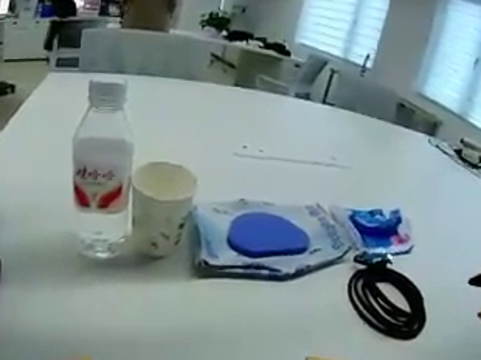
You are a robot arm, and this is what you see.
Q: Suppose two copies of the paper cup slid sideways at the same speed in opposite directions. Which way, right or left, is the one that exits the photo first going?
A: left
Q: If a wiper moved leftward across the whole photo, which would it pass later, the small blue packet at [374, 227] or the paper cup?
A: the paper cup
Q: If the paper cup were moved to exactly where the small blue packet at [374, 227] is, would it look bigger in the photo?
A: no
Q: If the arm drove the camera straight at either of the paper cup or the small blue packet at [374, 227] at the same speed, which would leave more time to stop before impact?
A: the small blue packet
Q: Moving the small blue packet at [374, 227] which way, left or right, would make it less off-centre in the picture?
A: left
